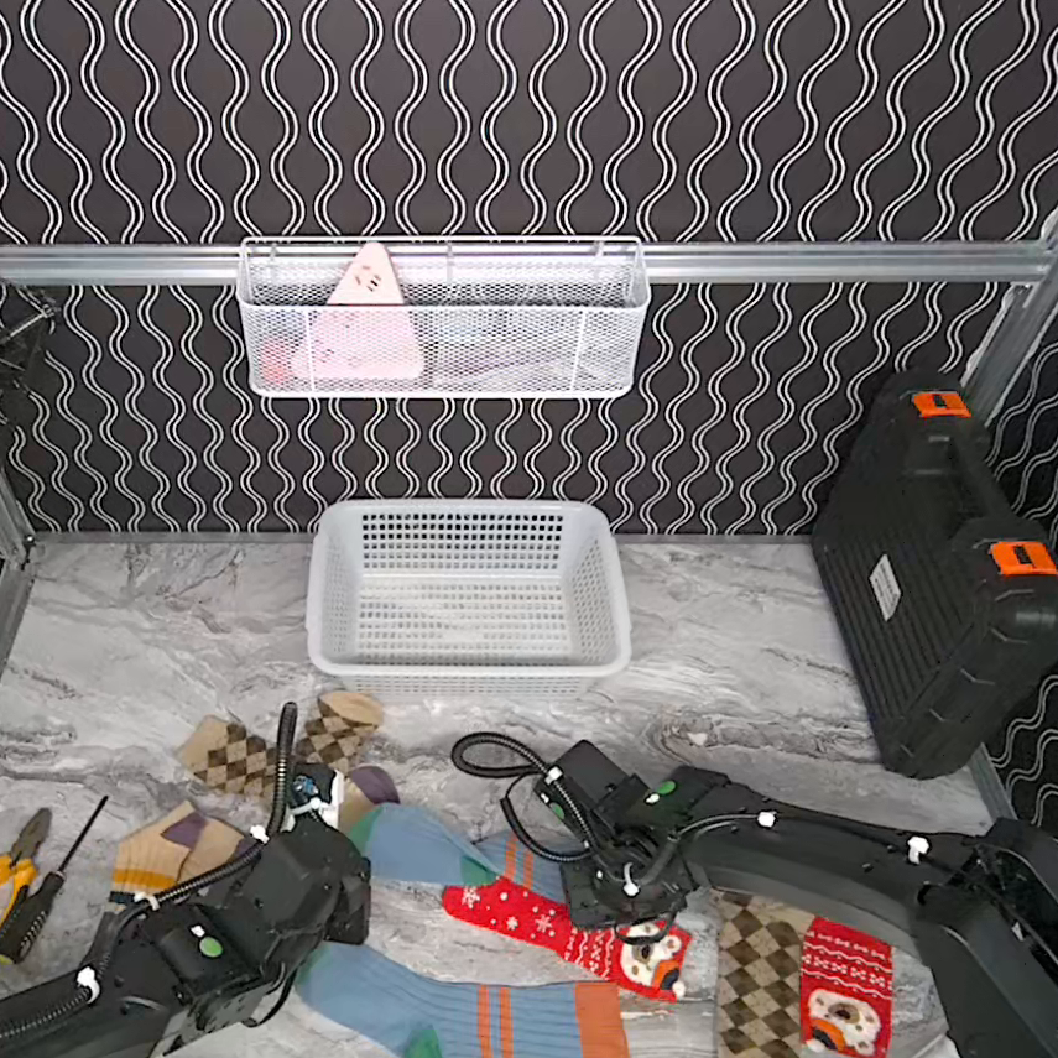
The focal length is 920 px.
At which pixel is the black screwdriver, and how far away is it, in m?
(25, 926), 0.878 m
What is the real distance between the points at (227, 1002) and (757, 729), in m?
0.696
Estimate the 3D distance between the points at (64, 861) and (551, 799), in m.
0.510
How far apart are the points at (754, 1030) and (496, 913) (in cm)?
25.3
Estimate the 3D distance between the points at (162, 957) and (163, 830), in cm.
36.8
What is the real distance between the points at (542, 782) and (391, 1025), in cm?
28.3
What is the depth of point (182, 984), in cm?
57.8
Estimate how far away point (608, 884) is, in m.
0.753
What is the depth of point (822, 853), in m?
0.552
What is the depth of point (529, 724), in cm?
105.0
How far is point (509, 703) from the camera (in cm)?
106.6
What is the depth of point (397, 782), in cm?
100.1
